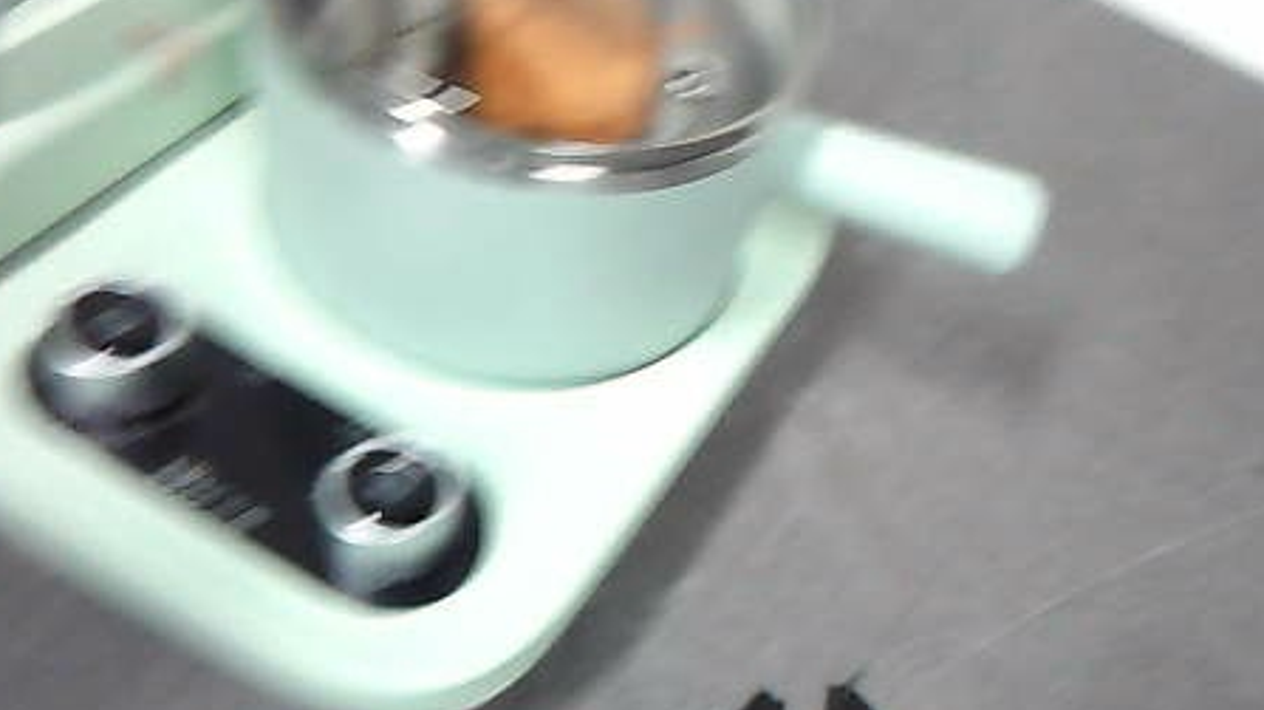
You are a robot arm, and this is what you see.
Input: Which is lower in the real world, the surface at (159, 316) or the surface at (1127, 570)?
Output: The surface at (1127, 570) is lower.
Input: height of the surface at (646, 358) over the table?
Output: It's 5.8 centimetres up.
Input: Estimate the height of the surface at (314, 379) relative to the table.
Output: It's 5.5 centimetres up.
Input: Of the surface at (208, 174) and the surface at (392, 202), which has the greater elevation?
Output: It's the surface at (392, 202).
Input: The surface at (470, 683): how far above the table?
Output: It's 5.1 centimetres up.
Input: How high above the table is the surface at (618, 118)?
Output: Its height is 12.4 centimetres.
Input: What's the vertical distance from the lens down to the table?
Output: It's 35.9 centimetres up.
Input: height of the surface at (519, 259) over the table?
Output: It's 11.0 centimetres up.
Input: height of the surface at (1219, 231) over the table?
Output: It's 0.0 centimetres up.
